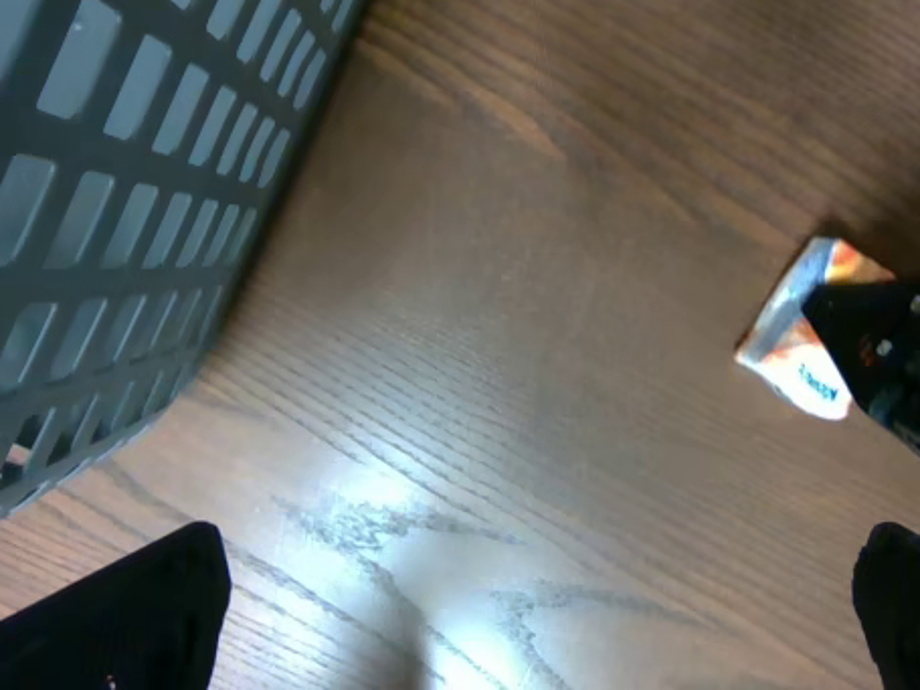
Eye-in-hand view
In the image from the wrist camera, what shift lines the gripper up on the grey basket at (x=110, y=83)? 0.099 m to the left, 0.056 m up.
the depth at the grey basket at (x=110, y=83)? Approx. 0.151 m.
